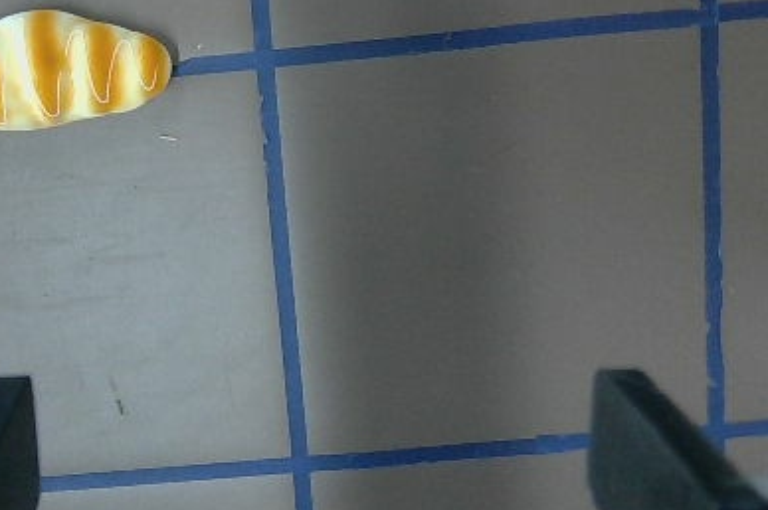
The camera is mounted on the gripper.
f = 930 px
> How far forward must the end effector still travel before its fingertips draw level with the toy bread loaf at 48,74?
Something like 33.0 cm.
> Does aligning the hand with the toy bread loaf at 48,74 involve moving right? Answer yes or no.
No.
